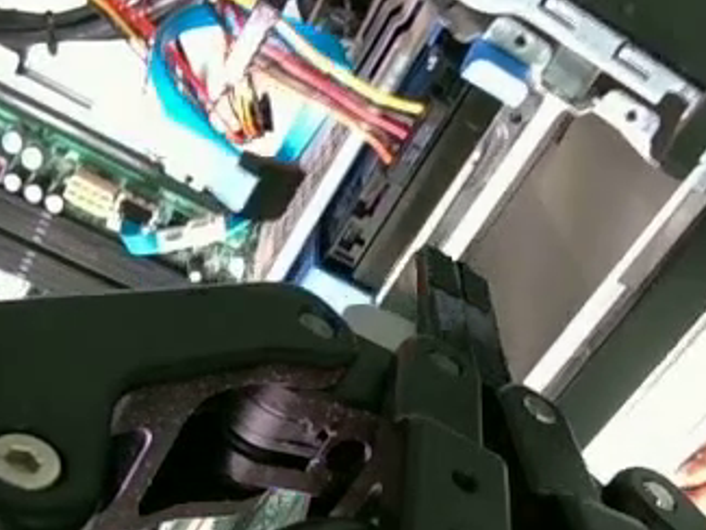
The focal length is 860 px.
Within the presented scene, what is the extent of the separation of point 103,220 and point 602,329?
0.232 m

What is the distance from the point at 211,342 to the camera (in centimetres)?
9.9

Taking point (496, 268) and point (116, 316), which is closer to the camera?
point (116, 316)

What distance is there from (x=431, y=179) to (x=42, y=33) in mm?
157

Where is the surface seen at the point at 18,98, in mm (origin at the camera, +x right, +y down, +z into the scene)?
(-139, -68, 370)

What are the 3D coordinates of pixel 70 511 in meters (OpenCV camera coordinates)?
(-0.023, 0.020, 0.069)

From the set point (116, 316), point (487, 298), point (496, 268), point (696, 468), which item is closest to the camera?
point (116, 316)

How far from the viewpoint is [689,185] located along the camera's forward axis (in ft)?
0.734

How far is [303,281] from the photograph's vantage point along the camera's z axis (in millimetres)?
246

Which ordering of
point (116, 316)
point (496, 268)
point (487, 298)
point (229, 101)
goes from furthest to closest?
point (496, 268) > point (229, 101) > point (487, 298) > point (116, 316)

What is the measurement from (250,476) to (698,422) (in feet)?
1.369

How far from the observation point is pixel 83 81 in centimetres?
37.0

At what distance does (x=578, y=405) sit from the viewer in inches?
9.64

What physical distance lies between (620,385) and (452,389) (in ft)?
0.465

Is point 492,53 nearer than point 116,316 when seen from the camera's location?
No

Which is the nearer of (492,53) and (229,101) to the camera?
(492,53)

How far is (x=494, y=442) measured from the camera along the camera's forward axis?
12.2 cm

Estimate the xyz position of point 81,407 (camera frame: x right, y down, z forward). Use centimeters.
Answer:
(-2.5, 1.3, 8.0)

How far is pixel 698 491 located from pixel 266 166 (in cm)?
37.1

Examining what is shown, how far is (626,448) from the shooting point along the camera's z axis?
1.548 feet

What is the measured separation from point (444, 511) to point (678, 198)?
0.165 metres

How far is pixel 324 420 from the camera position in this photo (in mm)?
112

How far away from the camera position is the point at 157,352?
93 mm
